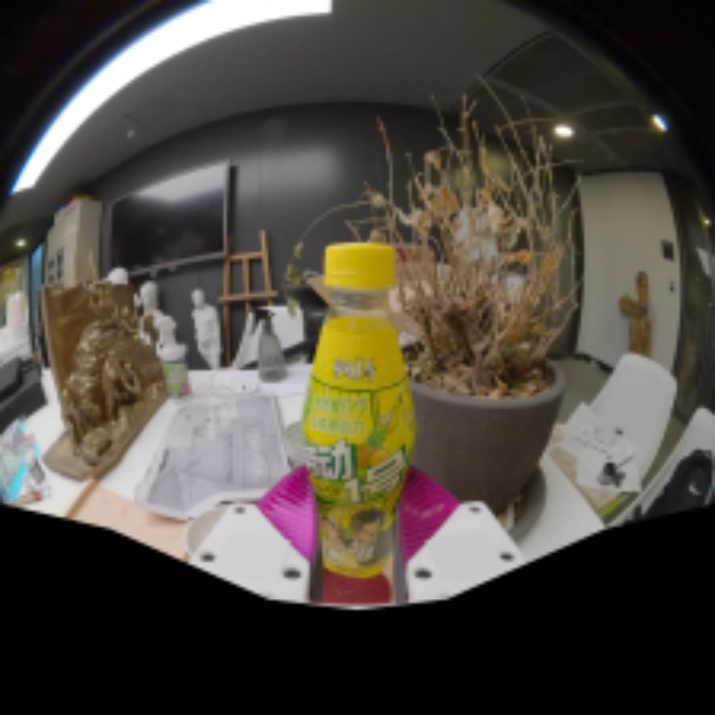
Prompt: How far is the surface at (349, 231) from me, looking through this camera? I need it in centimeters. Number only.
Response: 214.8

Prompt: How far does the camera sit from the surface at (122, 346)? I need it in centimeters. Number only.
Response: 50.6

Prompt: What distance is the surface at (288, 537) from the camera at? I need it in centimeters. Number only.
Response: 7.7

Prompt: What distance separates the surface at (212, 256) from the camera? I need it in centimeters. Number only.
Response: 199.6

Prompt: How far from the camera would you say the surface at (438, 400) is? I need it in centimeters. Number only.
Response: 23.4

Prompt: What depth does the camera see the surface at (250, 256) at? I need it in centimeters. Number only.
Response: 206.5

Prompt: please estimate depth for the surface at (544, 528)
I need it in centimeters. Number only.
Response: 25.9

